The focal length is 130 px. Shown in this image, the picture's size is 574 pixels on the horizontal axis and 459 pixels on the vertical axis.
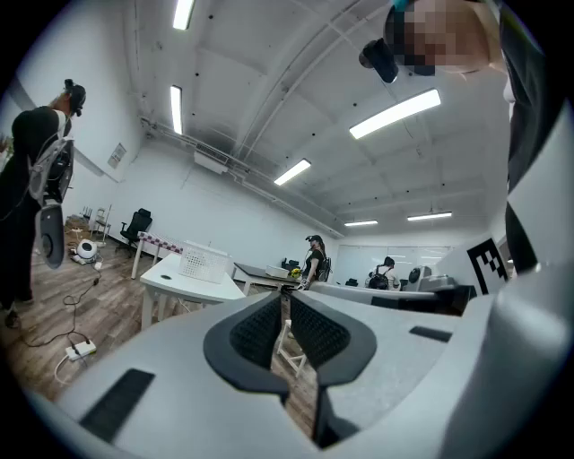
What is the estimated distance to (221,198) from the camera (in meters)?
3.842

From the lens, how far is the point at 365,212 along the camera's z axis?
520.0 centimetres

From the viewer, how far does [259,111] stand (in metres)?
2.038

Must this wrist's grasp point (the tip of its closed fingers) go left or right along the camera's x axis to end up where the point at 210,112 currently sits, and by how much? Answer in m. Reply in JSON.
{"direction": "left", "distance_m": 1.694}

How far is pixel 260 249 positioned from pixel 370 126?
4185 millimetres

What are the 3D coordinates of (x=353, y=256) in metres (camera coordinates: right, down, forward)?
(2.858, 1.256, 5.329)

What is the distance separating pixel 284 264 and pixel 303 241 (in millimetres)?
1332

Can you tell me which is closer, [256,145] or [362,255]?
[256,145]

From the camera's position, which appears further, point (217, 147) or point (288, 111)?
point (217, 147)

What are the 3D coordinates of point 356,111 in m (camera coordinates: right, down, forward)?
(1.279, -2.117, 1.855)

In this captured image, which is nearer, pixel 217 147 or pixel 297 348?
pixel 297 348

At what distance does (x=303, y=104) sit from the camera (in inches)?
78.98

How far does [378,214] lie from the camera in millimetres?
5033

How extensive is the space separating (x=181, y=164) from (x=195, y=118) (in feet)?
4.654

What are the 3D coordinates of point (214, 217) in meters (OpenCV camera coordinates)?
(-2.103, -0.292, 3.709)

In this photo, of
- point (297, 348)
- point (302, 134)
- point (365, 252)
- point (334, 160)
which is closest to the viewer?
point (297, 348)

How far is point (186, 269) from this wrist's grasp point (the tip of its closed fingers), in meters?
0.955

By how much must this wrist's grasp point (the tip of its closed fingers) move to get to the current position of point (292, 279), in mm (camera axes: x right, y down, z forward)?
(109, 890, 2248)

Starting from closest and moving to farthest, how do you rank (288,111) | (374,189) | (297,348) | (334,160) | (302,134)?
(297,348) < (288,111) < (302,134) < (334,160) < (374,189)

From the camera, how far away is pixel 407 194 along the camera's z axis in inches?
134.70

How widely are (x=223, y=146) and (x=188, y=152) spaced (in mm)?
1145

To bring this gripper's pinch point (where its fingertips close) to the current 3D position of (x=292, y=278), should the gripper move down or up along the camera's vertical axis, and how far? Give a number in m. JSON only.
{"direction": "down", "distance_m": 0.890}

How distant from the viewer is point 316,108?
1.934 m

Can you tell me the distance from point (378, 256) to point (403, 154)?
367.0cm

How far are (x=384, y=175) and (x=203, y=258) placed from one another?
172.53 inches

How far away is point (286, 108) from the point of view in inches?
84.18

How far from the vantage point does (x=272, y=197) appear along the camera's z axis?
4.131 meters
